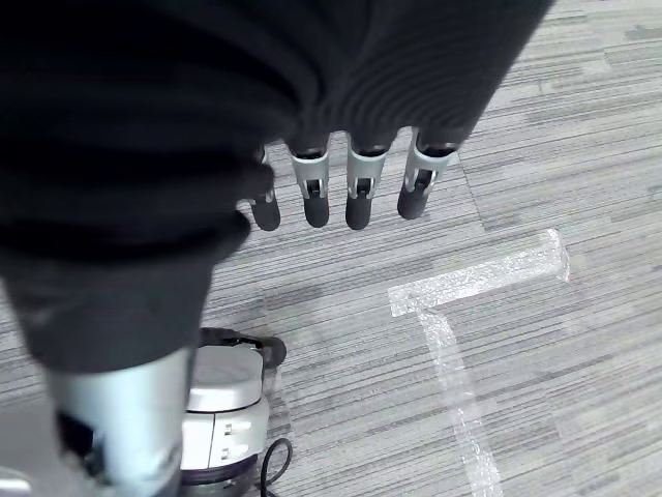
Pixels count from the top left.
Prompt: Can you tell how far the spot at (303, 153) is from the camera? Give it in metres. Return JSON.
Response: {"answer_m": 0.131}

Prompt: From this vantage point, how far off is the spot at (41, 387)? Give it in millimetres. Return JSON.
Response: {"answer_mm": 517}

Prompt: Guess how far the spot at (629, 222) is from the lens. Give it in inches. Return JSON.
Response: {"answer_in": 26.1}

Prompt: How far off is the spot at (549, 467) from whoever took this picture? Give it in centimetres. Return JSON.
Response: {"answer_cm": 57.2}

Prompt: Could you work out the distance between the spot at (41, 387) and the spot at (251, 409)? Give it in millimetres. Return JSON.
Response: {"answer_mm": 470}

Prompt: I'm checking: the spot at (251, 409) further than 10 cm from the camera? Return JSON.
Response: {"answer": true}

